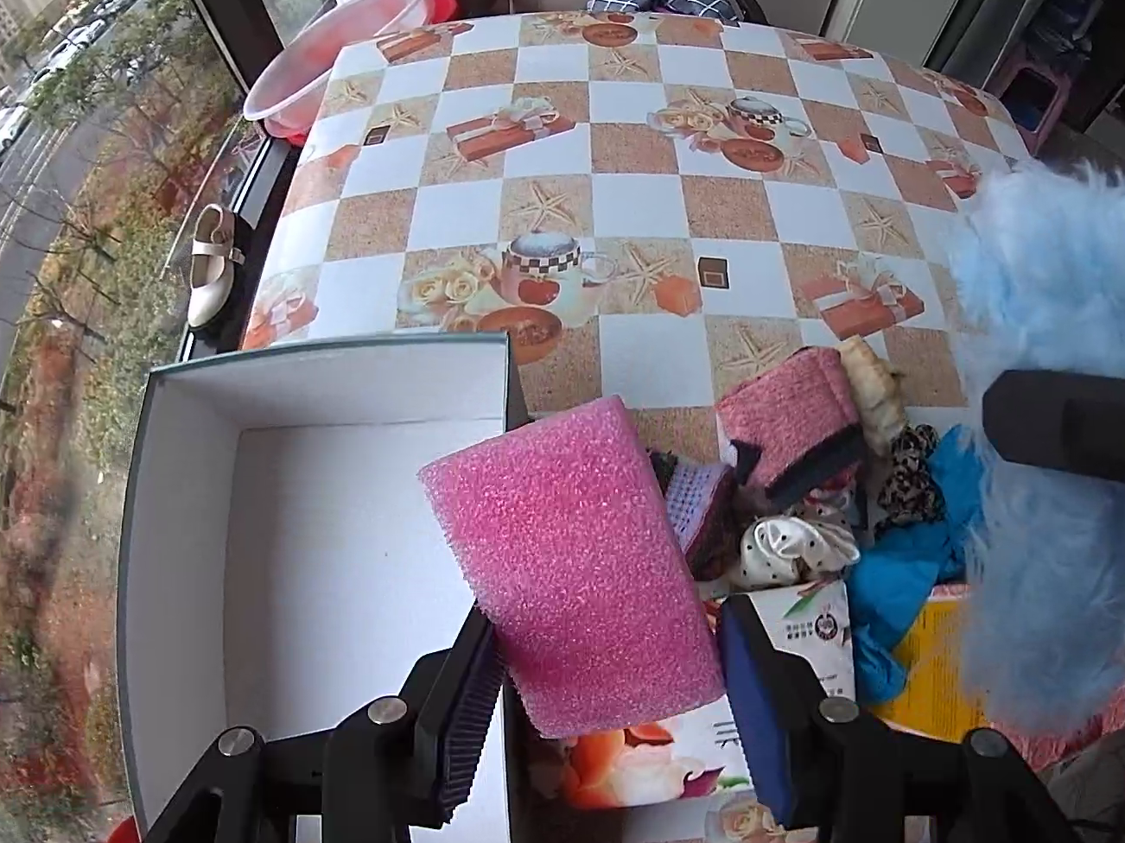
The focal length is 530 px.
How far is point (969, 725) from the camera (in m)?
0.16
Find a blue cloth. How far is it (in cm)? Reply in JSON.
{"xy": [895, 573], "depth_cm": 21.7}
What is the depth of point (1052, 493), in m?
0.08
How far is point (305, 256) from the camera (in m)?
0.32
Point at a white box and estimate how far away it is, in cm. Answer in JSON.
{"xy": [290, 573], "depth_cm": 27.0}
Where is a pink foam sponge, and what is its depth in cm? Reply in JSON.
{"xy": [555, 519], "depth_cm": 10.1}
